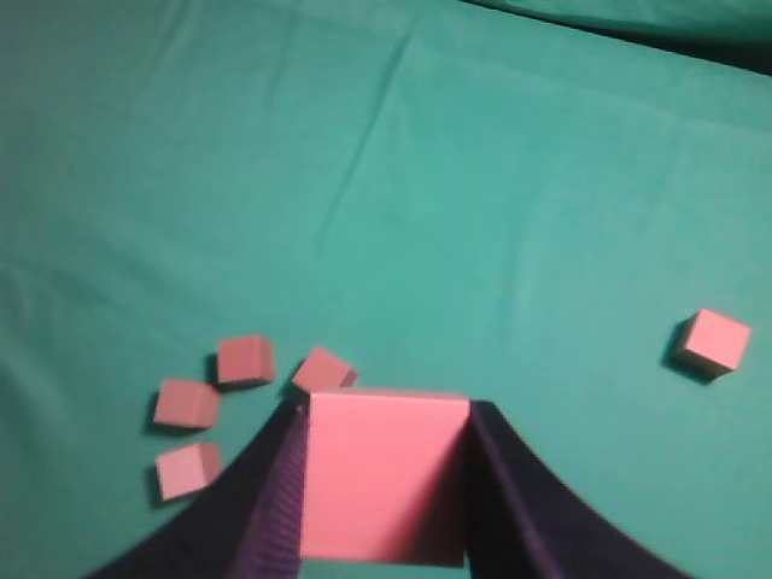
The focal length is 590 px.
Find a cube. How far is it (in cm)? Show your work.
Location: (384, 473)
Endpoints: (307, 471), (462, 480)
Size in the image = sqrt((462 - 307)^2 + (480 - 471)^2) = 155 px
Physical size ≈ 2.8 cm
Distance = focal length * physical size / size in the image = 590 * 2.8 / 155 = 10.7 cm
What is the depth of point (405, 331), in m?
0.441
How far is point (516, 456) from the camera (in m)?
0.093
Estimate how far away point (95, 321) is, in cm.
48.4
